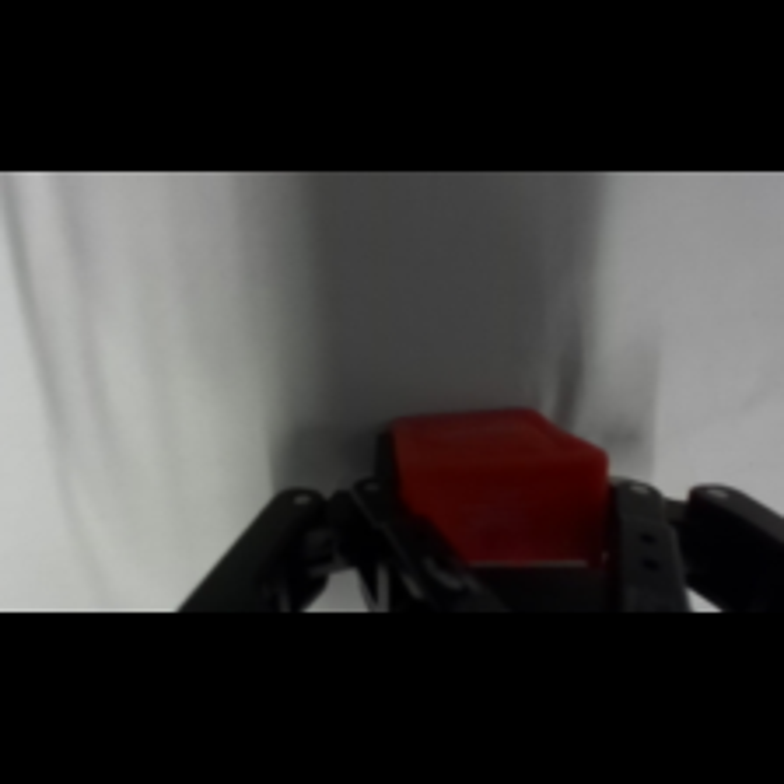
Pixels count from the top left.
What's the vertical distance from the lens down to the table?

15.4 cm.

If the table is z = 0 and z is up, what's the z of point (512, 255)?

0.0 cm.

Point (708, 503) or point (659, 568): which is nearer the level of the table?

Point (708, 503).

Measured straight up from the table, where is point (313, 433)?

0.0 cm.

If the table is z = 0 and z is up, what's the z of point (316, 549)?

5.6 cm.

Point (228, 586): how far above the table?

7.9 cm.

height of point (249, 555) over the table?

7.0 cm.

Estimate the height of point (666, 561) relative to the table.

8.2 cm.

